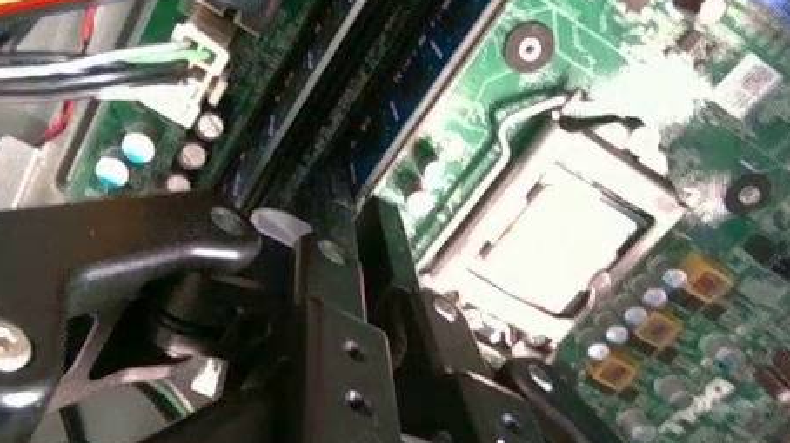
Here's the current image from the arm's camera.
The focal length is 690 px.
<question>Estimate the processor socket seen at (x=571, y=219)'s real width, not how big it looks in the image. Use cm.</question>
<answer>Around 5 cm across.</answer>
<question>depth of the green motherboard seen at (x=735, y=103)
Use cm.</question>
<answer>Its depth is about 17 cm.</answer>
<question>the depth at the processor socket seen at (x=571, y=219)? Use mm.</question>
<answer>178 mm, roughly.</answer>
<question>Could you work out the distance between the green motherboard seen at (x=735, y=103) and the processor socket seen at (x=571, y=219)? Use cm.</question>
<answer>About 5 cm, straight-line.</answer>
